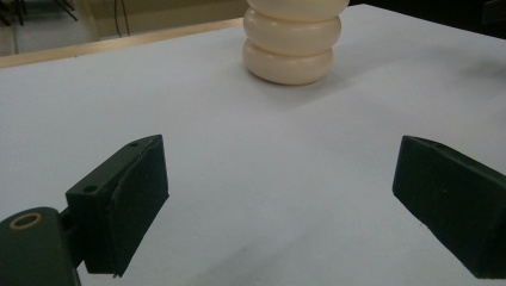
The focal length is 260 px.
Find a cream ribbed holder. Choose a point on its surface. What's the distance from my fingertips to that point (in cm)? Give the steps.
Where the fingertips would meet: pixel (275, 160), depth: about 11.4 cm
Cream ribbed holder: pixel (292, 26), depth: about 24.1 cm
Forward = object depth - fingertip depth = 24.1 - 11.4 = 12.7 cm
Right of the fingertips: about 2.8 cm
Down from the fingertips: about -11.6 cm
Straight-line distance = sqrt(forward^2 + right^2 + down^2) = sqrt(12.7^2 + 2.8^2 + (-11.6)^2) = 17.4 cm
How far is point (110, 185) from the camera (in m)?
0.063
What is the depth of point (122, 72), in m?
0.287
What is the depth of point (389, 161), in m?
0.200
